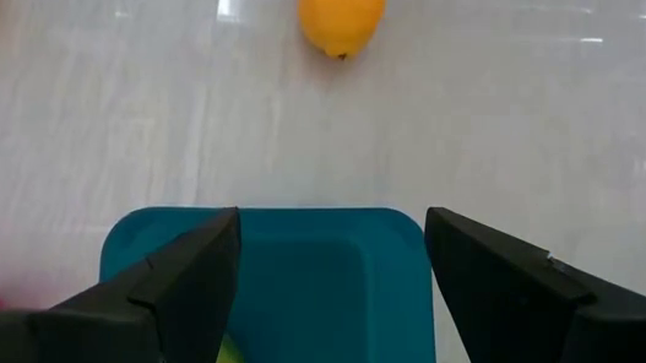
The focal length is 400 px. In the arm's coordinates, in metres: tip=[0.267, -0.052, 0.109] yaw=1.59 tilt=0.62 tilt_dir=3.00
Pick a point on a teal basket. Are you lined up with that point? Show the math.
Teal basket: pixel (331, 320)
Spot straight below the gripper: (295, 251)
Gap right in the picture ≈ 0.019 m
Gap up in the picture ≈ -0.036 m
Picture right, in the arm's axes = (cos(yaw), sin(yaw)) = (cos(1.59), sin(1.59)) = (-0.019, 1.000)
Picture up, in the arm's axes = (-sin(yaw), cos(yaw)) = (-1.000, -0.019)
Move = gap right × picture right + gap up × picture up = 0.019 × (-0.019, 1.000) + (-0.036) × (-1.000, -0.019) = (0.036, 0.020) m
Goal = tip + move = (0.267, -0.052) + (0.036, 0.020) = (0.303, -0.032) m
Distance to move = √(0.036² + 0.020²) = 0.041 m
Lined up (within 0.02 m)? 0.041 ≥ 0.02, so no
